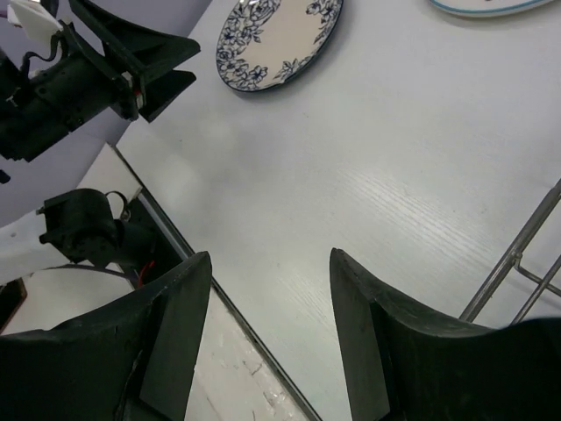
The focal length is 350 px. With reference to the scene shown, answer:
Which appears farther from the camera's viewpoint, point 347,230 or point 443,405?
point 347,230

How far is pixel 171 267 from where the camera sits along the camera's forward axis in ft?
1.626

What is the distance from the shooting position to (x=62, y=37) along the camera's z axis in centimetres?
33.6

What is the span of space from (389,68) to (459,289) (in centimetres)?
25.5

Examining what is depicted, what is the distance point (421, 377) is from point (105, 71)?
0.367 m

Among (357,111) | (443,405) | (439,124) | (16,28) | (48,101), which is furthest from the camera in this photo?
(16,28)

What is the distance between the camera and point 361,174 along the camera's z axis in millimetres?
381

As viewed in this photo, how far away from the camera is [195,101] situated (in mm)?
581

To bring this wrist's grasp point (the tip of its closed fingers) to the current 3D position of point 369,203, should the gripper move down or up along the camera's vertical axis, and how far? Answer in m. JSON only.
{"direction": "up", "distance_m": 0.029}

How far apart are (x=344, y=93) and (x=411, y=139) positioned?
11.0 cm

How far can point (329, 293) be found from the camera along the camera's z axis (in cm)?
36.3

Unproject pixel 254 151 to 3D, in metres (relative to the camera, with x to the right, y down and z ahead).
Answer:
(-0.038, -0.085, 0.476)

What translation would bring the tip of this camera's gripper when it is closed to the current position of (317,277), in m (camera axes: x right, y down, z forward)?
(0.044, 0.051, 0.226)

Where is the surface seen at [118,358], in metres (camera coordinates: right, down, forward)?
(-0.032, 0.028, 0.066)

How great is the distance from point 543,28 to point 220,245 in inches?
16.43

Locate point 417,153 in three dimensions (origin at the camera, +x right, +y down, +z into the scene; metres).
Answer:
(0.139, -0.061, 0.354)

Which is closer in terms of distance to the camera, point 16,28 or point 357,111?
point 357,111

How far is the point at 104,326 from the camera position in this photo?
7.0cm

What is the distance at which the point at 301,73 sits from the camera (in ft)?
1.542

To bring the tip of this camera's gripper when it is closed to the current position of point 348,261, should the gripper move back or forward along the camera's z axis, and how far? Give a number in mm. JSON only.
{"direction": "back", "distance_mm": 23}

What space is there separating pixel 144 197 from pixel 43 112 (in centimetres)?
27.1

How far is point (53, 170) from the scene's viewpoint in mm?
668

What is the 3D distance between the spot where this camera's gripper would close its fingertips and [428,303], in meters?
0.221

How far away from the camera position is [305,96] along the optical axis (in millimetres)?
455

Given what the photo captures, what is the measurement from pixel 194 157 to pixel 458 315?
419 mm

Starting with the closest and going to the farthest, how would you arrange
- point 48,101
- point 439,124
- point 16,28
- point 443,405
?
point 443,405 → point 48,101 → point 439,124 → point 16,28

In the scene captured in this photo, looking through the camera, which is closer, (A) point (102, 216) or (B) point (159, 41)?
(B) point (159, 41)
